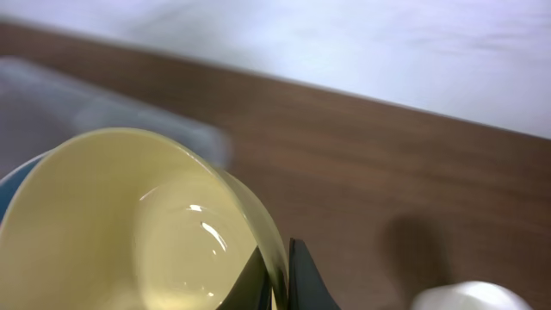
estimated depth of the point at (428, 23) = 29.9cm
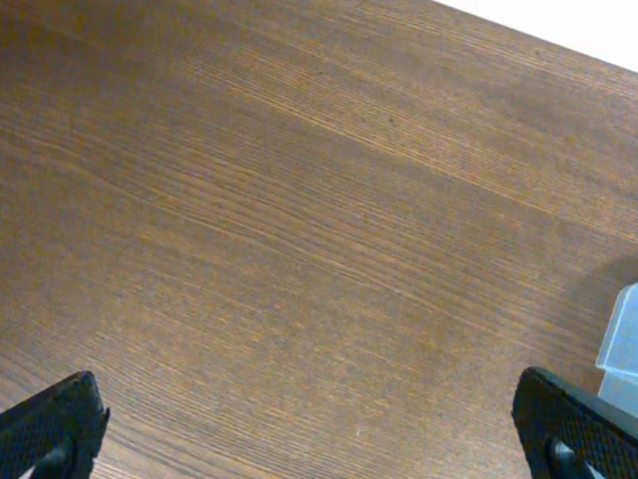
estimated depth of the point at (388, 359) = 30.2cm
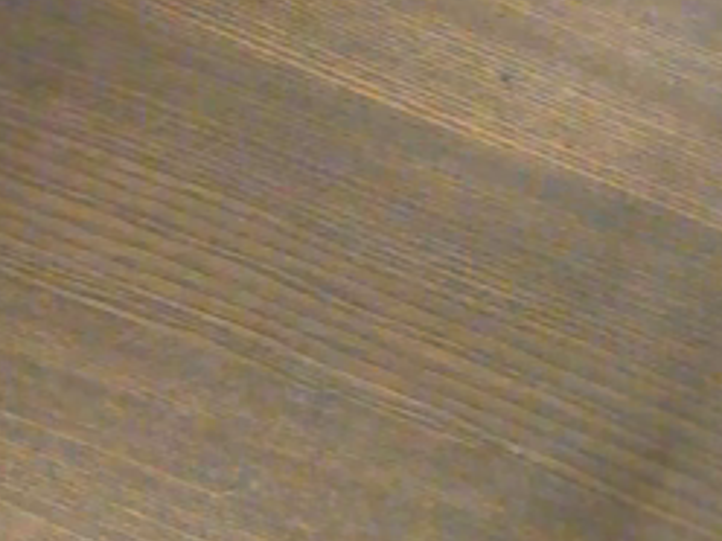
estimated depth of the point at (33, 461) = 30.0cm
